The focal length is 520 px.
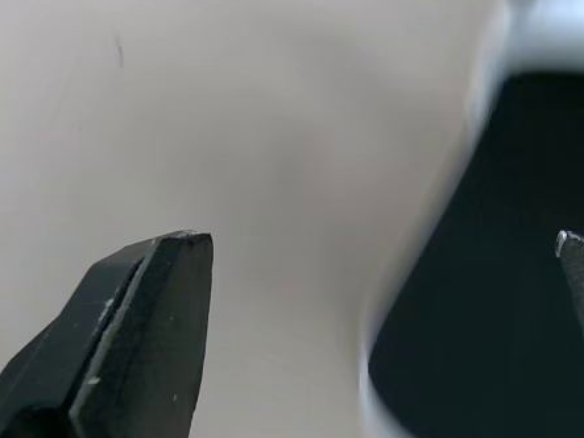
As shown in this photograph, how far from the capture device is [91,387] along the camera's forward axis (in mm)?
58

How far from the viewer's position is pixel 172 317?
7.5cm

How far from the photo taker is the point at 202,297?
9.4 centimetres

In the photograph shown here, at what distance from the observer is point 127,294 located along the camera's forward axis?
69 millimetres

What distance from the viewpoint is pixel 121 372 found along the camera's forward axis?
0.061 metres

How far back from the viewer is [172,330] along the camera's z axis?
0.247ft

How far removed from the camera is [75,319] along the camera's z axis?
0.215ft

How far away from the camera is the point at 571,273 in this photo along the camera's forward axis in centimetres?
9.3
